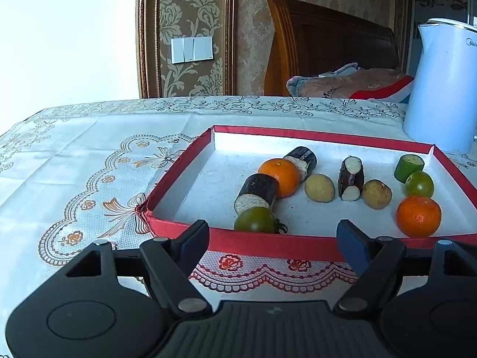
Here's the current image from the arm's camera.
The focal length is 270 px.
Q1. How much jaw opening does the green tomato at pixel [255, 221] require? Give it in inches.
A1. 0.8 inches

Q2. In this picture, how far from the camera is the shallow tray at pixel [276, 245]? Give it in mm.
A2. 191 millimetres

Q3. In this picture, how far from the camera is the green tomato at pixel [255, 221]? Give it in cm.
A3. 19.9 centimetres

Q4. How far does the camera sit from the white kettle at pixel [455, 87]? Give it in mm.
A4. 381 millimetres

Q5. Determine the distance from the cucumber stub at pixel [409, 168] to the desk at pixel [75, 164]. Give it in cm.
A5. 44.1 centimetres

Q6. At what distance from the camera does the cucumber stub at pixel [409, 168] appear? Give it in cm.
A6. 29.9 centimetres

